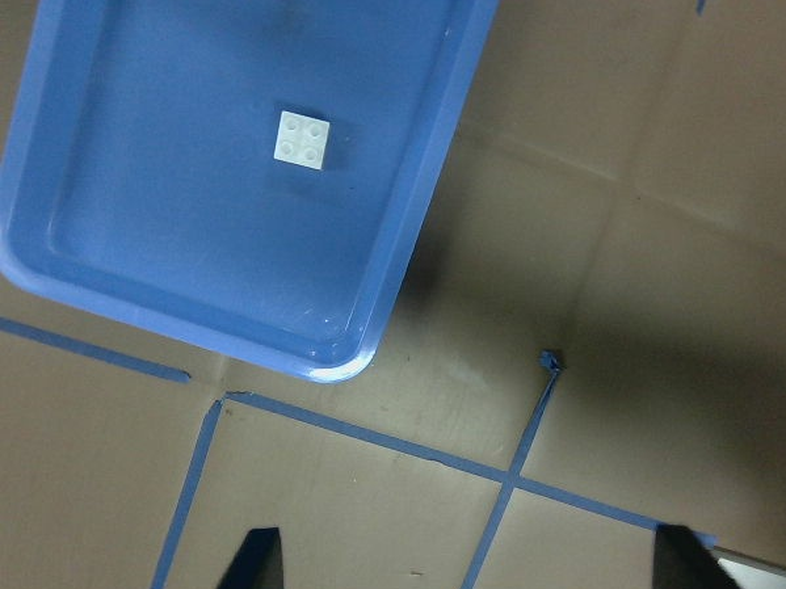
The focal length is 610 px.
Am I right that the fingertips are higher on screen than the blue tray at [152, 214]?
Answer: no
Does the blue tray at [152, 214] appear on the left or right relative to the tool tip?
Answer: left
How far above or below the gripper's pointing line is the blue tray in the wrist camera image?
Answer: 10 cm up
